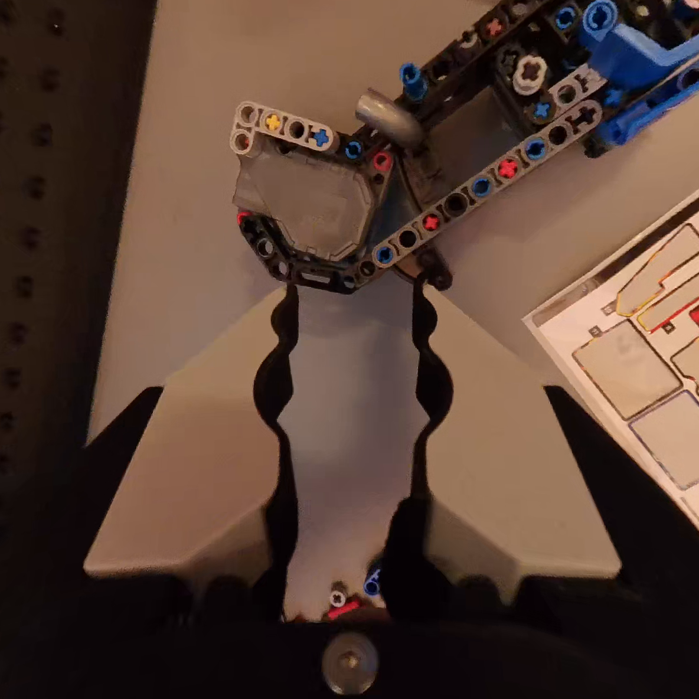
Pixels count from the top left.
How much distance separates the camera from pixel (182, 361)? About 22.1 centimeters.
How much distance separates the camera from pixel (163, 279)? About 21.7 centimeters.
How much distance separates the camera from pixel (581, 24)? About 11.1 centimeters.
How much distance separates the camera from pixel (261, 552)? About 7.3 centimeters.
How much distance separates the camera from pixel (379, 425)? About 20.4 centimeters.
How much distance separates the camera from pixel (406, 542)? About 20.9 centimeters.
